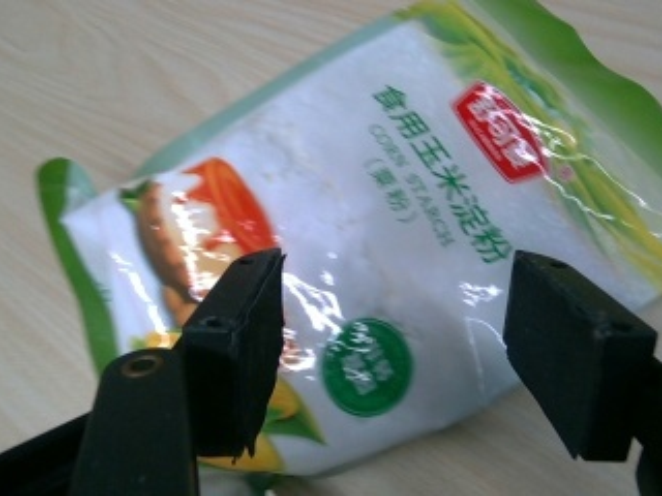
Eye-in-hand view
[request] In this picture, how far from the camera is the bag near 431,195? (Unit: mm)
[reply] That's 130mm.
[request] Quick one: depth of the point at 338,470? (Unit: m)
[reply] It's about 0.127m away.
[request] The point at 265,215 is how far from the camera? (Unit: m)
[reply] Around 0.124m.
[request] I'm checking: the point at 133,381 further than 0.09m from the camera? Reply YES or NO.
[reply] NO
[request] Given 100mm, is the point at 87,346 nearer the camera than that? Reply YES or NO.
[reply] NO
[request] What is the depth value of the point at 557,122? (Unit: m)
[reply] 0.135m from the camera.
